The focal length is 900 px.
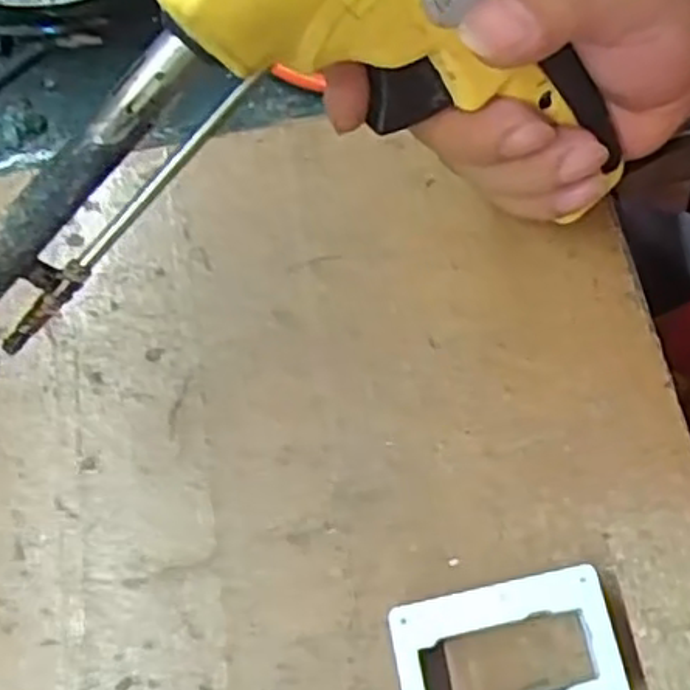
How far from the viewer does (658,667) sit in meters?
0.257

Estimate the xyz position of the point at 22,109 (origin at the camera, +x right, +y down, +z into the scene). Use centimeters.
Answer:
(-12.4, -9.2, 36.1)

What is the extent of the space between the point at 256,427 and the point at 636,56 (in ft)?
0.545

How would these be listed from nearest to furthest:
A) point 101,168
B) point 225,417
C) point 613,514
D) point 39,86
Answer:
point 101,168 < point 613,514 < point 225,417 < point 39,86

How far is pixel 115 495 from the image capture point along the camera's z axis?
0.299m

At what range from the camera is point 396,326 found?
0.310m

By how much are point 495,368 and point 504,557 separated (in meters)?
0.062

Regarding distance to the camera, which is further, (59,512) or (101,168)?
(59,512)

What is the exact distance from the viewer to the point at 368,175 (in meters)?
0.332

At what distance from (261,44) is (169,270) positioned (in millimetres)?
123

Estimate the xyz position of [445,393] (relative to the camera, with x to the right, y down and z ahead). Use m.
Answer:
(0.034, 0.016, 0.298)

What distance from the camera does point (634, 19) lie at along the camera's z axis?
0.797 feet

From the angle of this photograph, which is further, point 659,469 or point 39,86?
point 39,86

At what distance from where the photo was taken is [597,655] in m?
0.247

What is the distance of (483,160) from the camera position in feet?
0.892

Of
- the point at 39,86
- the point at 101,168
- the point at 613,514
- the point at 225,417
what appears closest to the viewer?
the point at 101,168

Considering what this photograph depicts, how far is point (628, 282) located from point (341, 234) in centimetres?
10.3

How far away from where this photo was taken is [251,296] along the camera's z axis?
0.320 meters

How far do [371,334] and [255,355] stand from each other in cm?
4.0

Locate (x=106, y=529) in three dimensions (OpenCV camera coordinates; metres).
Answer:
(-0.074, 0.058, 0.295)

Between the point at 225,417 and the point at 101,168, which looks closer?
the point at 101,168

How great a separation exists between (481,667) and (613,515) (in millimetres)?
61

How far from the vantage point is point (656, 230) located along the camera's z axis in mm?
454
